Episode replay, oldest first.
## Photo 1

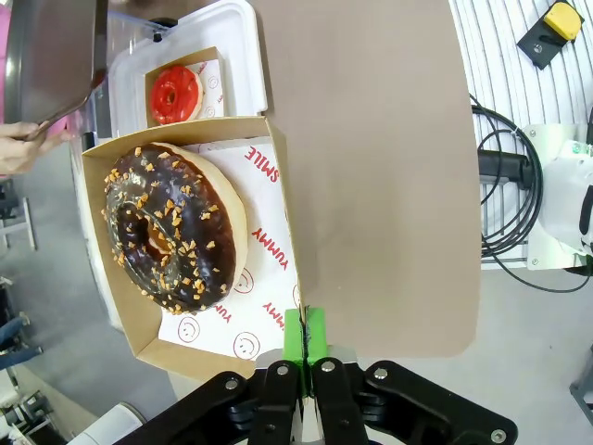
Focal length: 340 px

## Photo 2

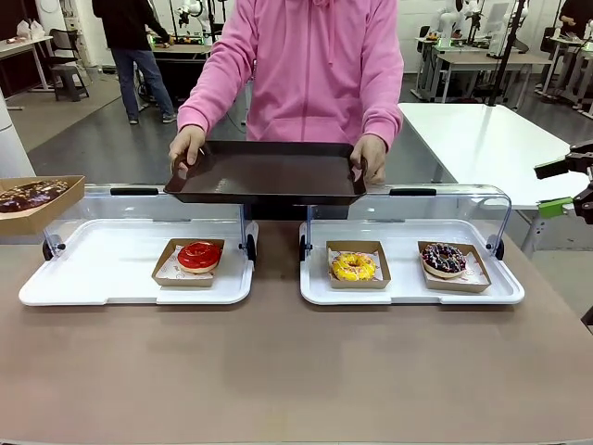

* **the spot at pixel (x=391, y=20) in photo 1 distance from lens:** 35.2 centimetres
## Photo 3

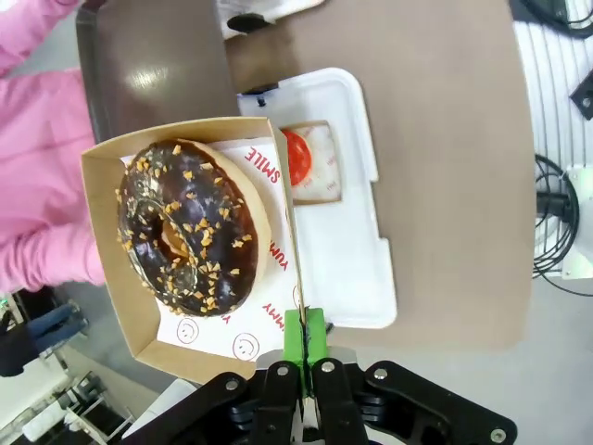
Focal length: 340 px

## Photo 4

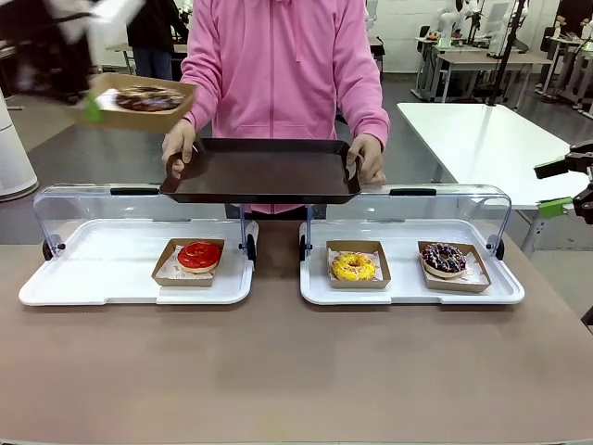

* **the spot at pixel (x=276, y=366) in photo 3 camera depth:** 10.3 centimetres
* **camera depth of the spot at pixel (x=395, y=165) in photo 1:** 39.5 centimetres
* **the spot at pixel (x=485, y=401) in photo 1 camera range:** 117.0 centimetres
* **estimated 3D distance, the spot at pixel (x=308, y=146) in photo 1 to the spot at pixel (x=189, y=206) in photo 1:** 30.6 centimetres
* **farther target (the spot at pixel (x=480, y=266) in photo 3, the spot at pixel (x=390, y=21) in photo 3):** the spot at pixel (x=480, y=266) in photo 3
